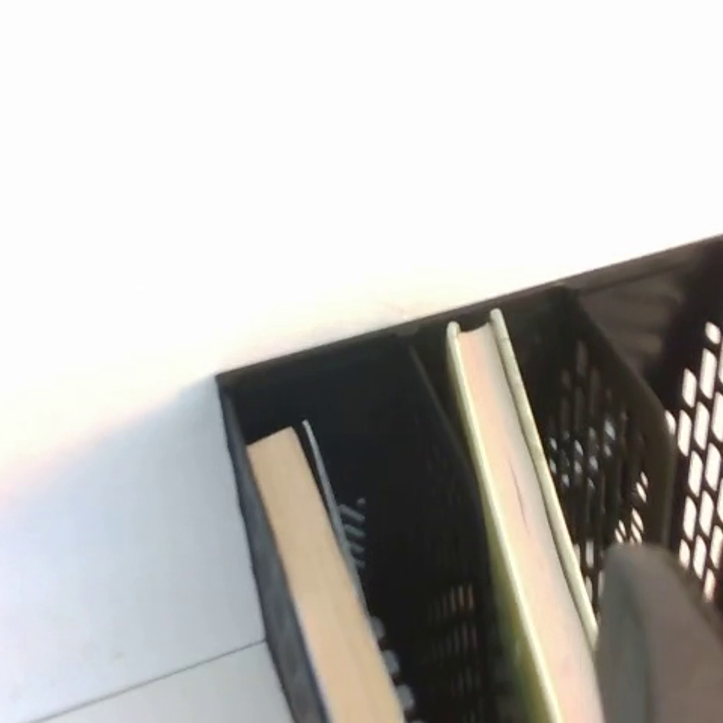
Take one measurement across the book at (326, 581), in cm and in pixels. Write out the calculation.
True size ≈ 2.5 cm
Opposite edges: (291, 594), (351, 572)
Size in the image = √((351 − 291)² + (594 − 572)²) = 64 px
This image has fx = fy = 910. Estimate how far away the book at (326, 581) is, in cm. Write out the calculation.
Distance = focal length × true size ÷ size in the image = 910 × 2.5 ÷ 64 = 35.5 cm
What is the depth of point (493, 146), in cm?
40.5
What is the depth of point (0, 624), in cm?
53.6
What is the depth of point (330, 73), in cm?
35.6
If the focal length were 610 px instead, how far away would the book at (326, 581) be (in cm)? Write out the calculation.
Distance = focal length × true size ÷ size in the image = 610 × 2.5 ÷ 64 = 23.8 cm
